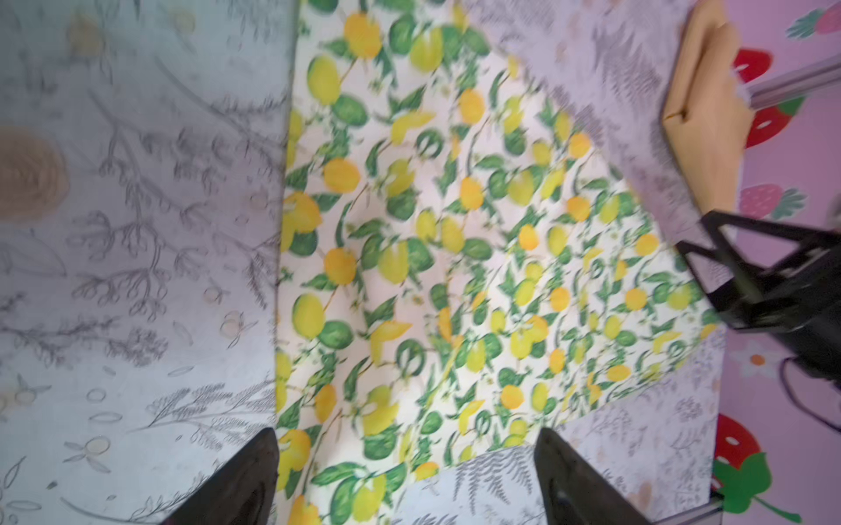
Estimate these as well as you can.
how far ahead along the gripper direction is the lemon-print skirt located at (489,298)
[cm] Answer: Approximately 14.0 centimeters
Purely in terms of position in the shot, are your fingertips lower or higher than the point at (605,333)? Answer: Lower
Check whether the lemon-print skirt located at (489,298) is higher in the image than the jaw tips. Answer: Yes
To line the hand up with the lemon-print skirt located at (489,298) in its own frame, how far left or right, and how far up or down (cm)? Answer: 6.3 centimeters to the right and 3.7 centimeters down
